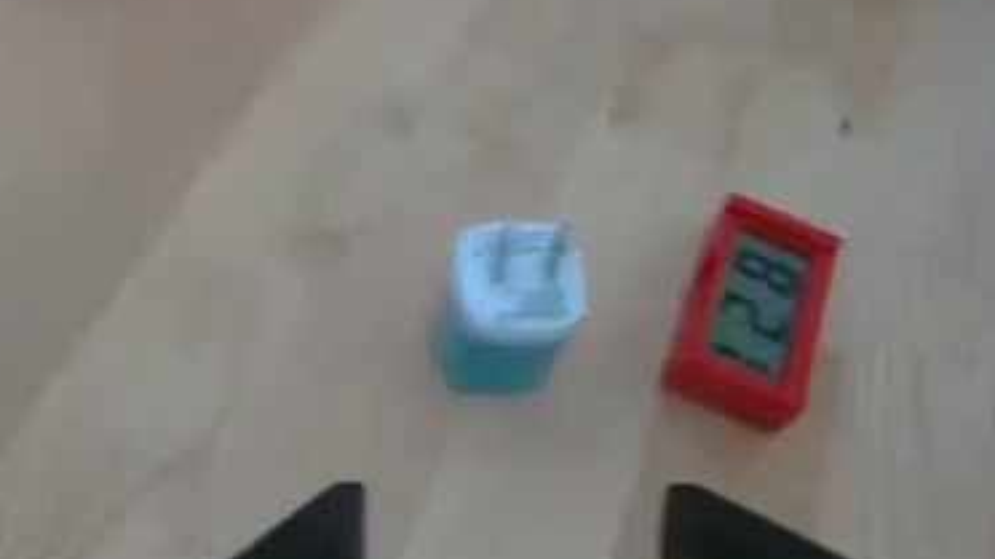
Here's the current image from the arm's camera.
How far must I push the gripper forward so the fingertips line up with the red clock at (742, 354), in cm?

11.7 centimeters

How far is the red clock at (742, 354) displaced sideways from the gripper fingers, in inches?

2.8 inches to the right

